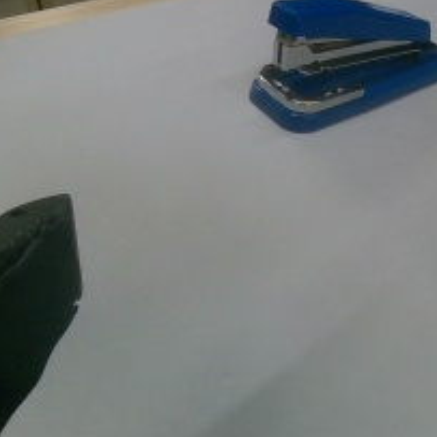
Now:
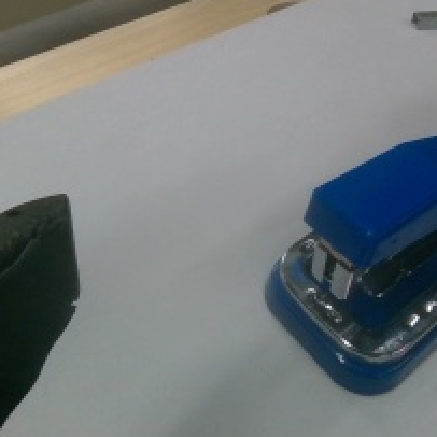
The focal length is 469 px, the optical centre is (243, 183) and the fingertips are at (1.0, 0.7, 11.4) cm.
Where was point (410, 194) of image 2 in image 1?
[325, 8]
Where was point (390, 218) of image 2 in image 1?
[312, 11]
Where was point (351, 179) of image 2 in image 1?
out of view
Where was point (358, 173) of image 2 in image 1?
out of view
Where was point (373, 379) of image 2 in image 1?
[300, 121]
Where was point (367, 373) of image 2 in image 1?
[297, 116]
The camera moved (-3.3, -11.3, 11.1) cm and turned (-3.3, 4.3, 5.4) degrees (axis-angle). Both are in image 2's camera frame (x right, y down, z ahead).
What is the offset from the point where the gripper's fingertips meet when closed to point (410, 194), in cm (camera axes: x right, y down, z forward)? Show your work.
In image 1: (325, 8)
Lens distortion: small
With the camera's turn undone = (325, 8) rotated by (3.3, -4.3, -5.4) degrees = (272, -27)
Disparity in y = -27 − 194 = -221 px
Pixels from centre = -27 − 183 = -210 px
Depth = (focal length × move down − pixels from centre × move ahead) / disparity = (469 × (-11.3) − (-210) × 11.1) / (-221) = (-5299.7 − (-2331)) / (-221) = -2968.7 / (-221) = 13.4 cm
Right of the camera = (x − centre x) × depth / focal length = (410 − 243) × 13.4 / 469 = 4.8 cm
Down from the camera = (y − centre y) × depth / focal length = (194 − 183) × 13.4 / 469 = 0.3 cm
Offset = (right, down, depth) − fingertips = (4.8, 0.3, 13.4) − (1.0, 0.7, 11.4) = (3.8, -0.4, 2.0) cm
Would closing now pinch that exact spot? no
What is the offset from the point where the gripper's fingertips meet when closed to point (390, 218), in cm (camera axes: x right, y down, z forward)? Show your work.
In image 1: (312, 11)
Lens distortion: small
With the camera's turn undone = (312, 11) rotated by (3.3, -4.3, -5.4) degrees = (260, -23)
Disparity in y = -23 − 218 = -241 px
Pixels from centre = -23 − 183 = -206 px
Depth = (focal length × move down − pixels from centre × move ahead) / disparity = (469 × (-11.3) − (-206) × 11.1) / (-241) = (-5299.7 − (-2286.6)) / (-241) = -3013.1 / (-241) = 12.5 cm
Right of the camera = (x − centre x) × depth / focal length = (390 − 243) × 12.5 / 469 = 3.9 cm
Down from the camera = (y − centre y) × depth / focal length = (218 − 183) × 12.5 / 469 = 0.9 cm
Offset = (right, down, depth) − fingertips = (3.9, 0.9, 12.5) − (1.0, 0.7, 11.4) = (2.9, 0.2, 1.1) cm
Would closing now pinch that exact spot? maybe
